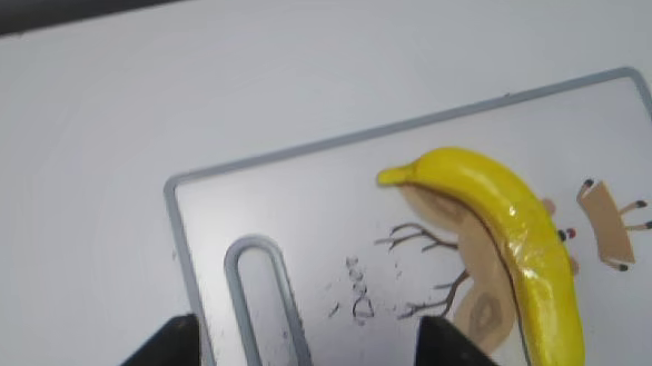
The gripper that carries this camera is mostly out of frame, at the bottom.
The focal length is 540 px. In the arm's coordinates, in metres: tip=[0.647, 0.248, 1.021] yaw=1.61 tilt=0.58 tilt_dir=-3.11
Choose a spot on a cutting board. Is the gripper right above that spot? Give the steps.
Cutting board: pixel (274, 217)
Where the gripper would land: (299, 344)
Gap right in the image ≈ -0.019 m
Gap up in the image ≈ 0.086 m
Image right, in the arm's axes = (cos(yaw), sin(yaw)) = (cos(1.61), sin(1.61)) = (-0.039, 0.999)
Image up, in the arm's axes = (-sin(yaw), cos(yaw)) = (-0.999, -0.039)
Move = gap right × image right + gap up × image up = -0.019 × (-0.039, 0.999) + 0.086 × (-0.999, -0.039) = (-0.085, -0.022) m
New position = tip + move = (0.647, 0.248) + (-0.085, -0.022) = (0.562, 0.226) m
Distance to move = √((-0.085)² + (-0.022)²) = 0.088 m
Lined up (within 0.02 m)? 0.088 ≥ 0.02, so no
